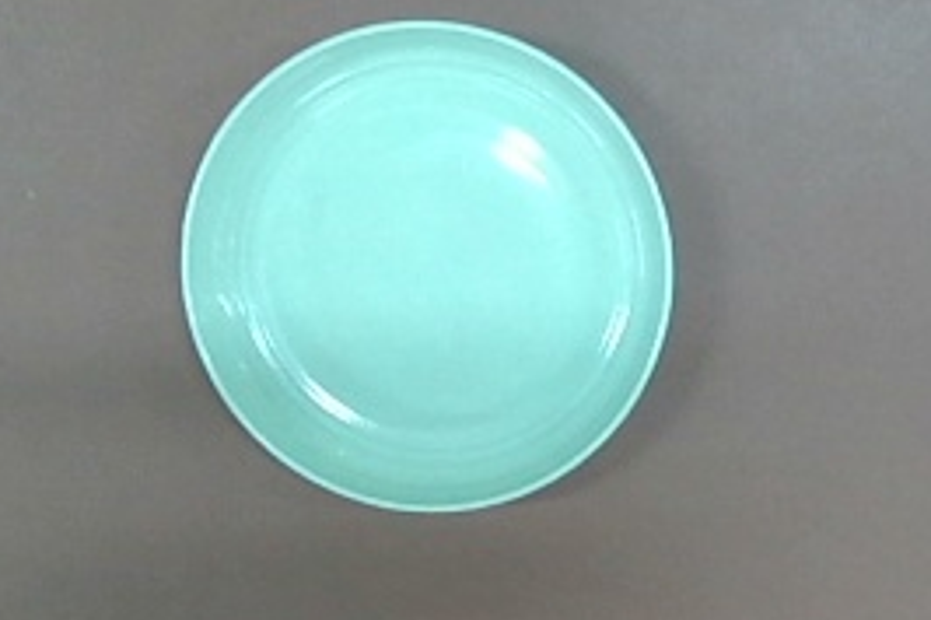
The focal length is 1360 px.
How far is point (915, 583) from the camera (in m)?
0.592
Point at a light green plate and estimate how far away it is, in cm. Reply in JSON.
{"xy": [428, 246], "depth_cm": 56.5}
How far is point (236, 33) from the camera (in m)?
0.555
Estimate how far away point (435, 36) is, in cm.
53.4
